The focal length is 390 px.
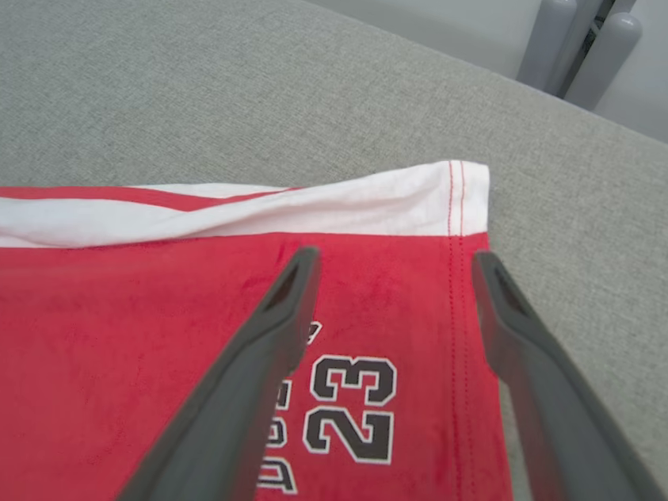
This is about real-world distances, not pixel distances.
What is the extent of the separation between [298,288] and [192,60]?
21.4 centimetres

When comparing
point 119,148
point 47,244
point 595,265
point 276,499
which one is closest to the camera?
point 276,499

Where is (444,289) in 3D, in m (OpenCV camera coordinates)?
(0.046, 0.016, 0.158)

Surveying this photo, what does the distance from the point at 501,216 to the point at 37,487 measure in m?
0.212

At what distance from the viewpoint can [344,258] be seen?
0.169 m

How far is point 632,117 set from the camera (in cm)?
42.2

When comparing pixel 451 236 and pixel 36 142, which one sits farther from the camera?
pixel 36 142

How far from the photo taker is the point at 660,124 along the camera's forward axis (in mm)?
404

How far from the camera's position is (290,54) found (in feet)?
0.784

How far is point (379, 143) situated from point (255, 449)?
16.3 centimetres

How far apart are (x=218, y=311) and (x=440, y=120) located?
14.6 centimetres

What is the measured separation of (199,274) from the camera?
17.3 centimetres

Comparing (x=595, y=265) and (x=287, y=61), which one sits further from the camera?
(x=287, y=61)

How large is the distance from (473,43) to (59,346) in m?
0.529

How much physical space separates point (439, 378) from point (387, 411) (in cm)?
2.3

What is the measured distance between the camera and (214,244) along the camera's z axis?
0.176m

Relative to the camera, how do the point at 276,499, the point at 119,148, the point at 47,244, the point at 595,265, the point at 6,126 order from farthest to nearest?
the point at 6,126 > the point at 119,148 > the point at 47,244 > the point at 595,265 > the point at 276,499

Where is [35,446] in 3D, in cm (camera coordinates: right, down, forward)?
(-11.0, 7.3, 15.9)

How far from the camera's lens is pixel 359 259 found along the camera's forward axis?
0.169 meters

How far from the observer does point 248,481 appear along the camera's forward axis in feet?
0.219

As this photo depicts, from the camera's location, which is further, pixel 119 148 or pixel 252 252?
pixel 119 148

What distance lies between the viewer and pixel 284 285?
92 mm

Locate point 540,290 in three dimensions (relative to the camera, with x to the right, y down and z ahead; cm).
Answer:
(8.9, 1.7, 15.7)
